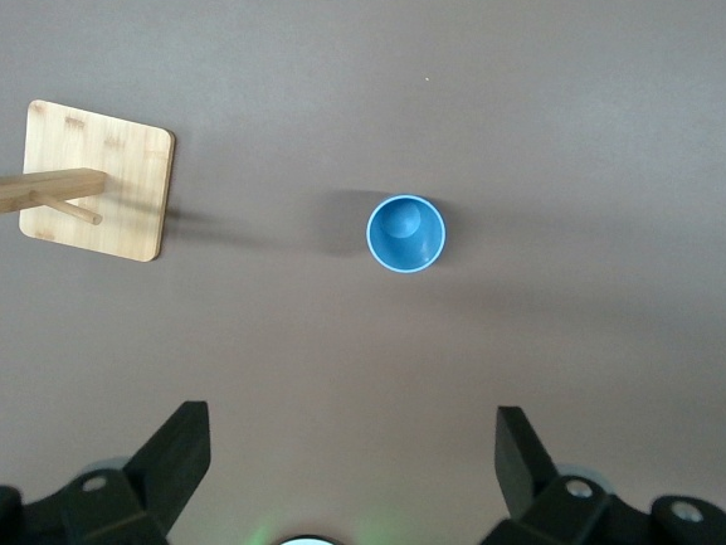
### Approach-axis distance from fingertips to the small light-blue cup, please.
A: 0.44 m
B: 0.06 m
C: 0.22 m
D: 0.11 m
A

### For the fingers to point straight at the small light-blue cup, how much horizontal and vertical travel is needed?
A: right 0.04 m, then up 0.04 m
B: left 0.04 m, then up 0.04 m
C: right 0.04 m, then down 0.04 m
D: left 0.04 m, then down 0.04 m
A

